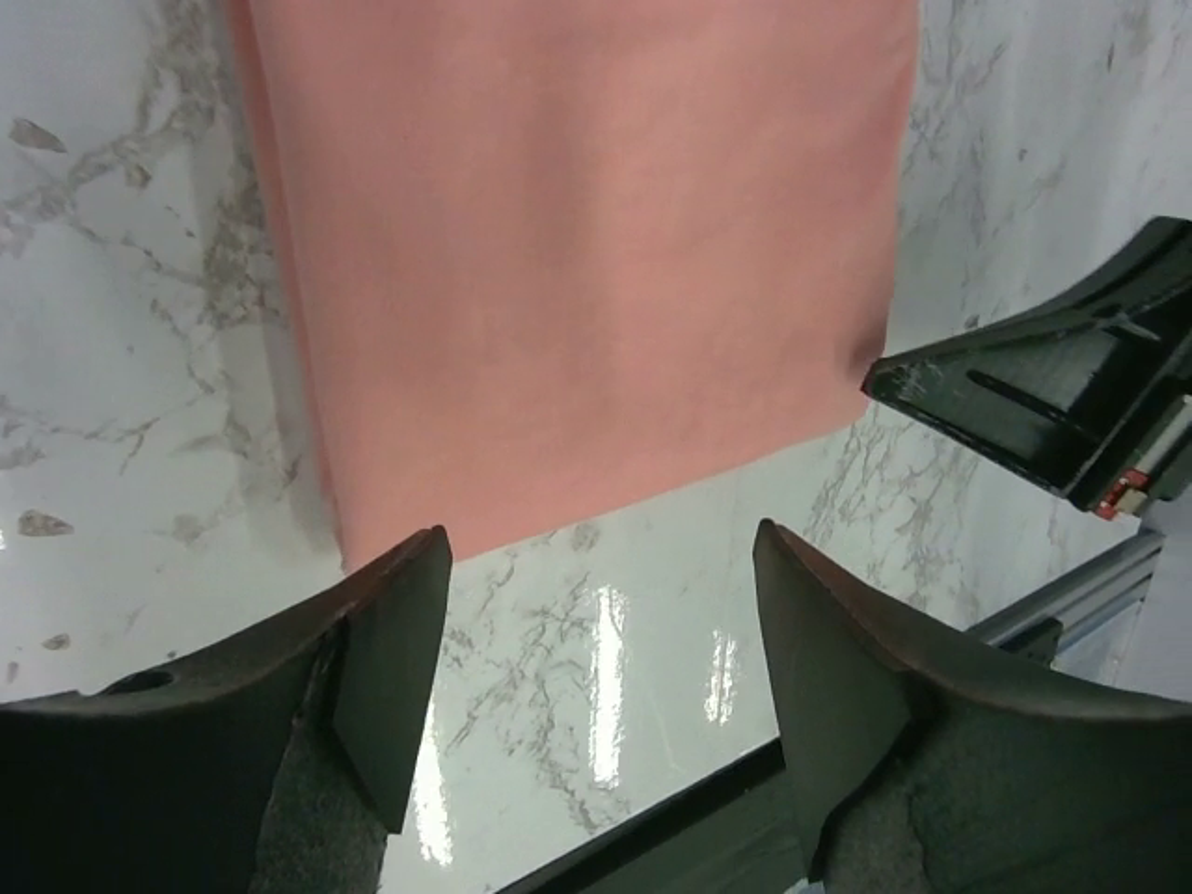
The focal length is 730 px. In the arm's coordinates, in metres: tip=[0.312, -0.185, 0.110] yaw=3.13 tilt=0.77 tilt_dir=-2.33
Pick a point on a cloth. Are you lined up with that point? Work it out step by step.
Cloth: at (585, 233)
Spot straight below the gripper: (458, 443)
Offset right in the picture: about 0.045 m
Offset up in the picture: about 0.056 m
Picture right, in the arm's axes = (cos(yaw), sin(yaw)) = (cos(3.13), sin(3.13)) = (-1.000, 0.012)
Picture up, in the arm's axes = (-sin(yaw), cos(yaw)) = (-0.012, -1.000)
Move = offset right * picture right + offset up * picture up = 0.045 * (-1.000, 0.012) + 0.056 * (-0.012, -1.000) = (-0.046, -0.055) m
New position = tip + move = (0.312, -0.185) + (-0.046, -0.055) = (0.266, -0.240) m
Length of the move = sqrt((-0.046)^2 + (-0.055)^2) = 0.072 m
Lined up (within 0.02 m)? 0.072 >= 0.02, so no
